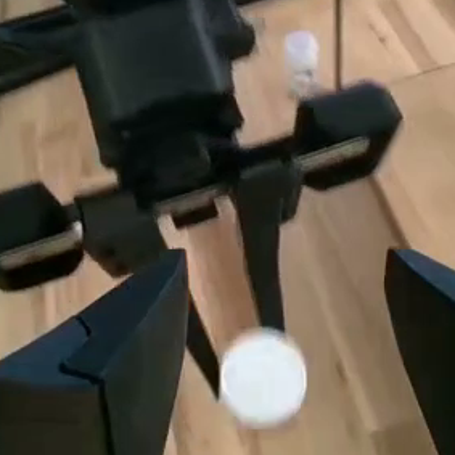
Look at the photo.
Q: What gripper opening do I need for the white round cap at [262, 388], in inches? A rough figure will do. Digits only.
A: 1
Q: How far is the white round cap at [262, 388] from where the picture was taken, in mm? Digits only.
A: 147
